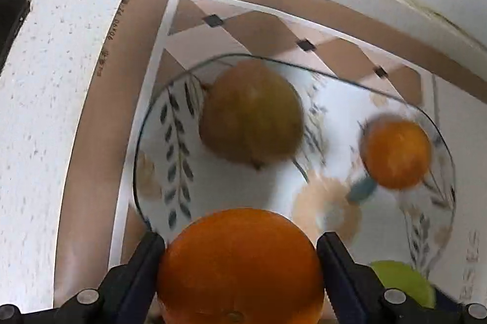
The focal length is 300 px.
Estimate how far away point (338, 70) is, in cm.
25.8
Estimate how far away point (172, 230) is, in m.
0.185
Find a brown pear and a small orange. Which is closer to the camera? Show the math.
Brown pear: at (252, 114), depth ~ 15.8 cm
Small orange: at (397, 153), depth ~ 19.9 cm
Comparison: 15.8 < 19.9
Answer: brown pear
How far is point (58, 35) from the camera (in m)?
0.205
